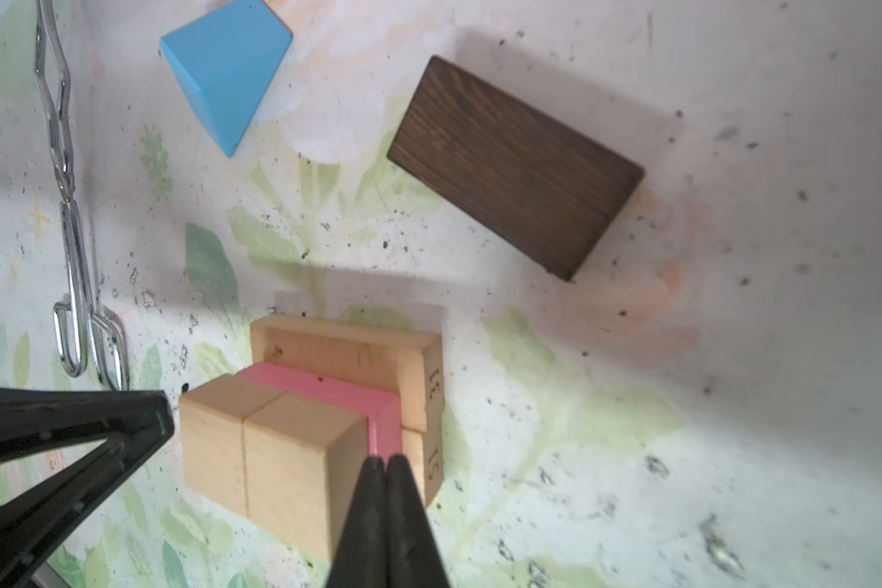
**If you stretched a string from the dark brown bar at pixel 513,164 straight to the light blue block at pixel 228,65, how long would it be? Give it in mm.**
Around 103 millimetres.

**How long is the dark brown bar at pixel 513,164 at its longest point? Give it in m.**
Around 0.059 metres.

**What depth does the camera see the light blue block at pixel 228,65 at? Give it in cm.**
Around 14.6 centimetres.

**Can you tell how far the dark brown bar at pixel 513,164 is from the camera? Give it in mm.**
Around 106 millimetres.

